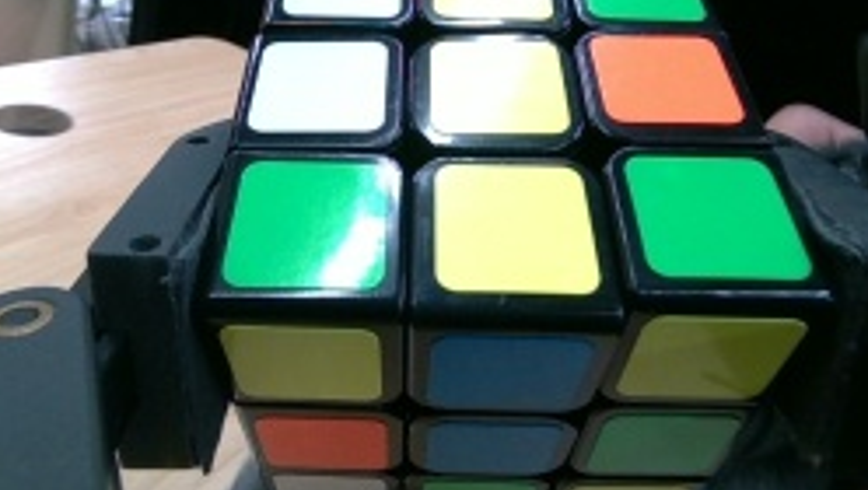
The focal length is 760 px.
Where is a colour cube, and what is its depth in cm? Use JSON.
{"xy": [512, 299], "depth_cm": 7.7}
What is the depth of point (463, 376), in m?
0.082
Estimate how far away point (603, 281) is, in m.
0.078
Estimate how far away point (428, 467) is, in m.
0.098
